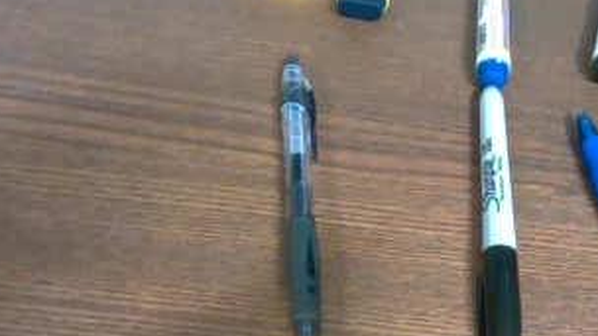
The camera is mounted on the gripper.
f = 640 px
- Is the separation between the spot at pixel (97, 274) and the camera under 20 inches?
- yes
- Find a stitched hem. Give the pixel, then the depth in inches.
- I'd need a view that shows the stitched hem, and this one doesn't.
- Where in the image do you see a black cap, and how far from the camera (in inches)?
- (496, 256), 8.7 inches
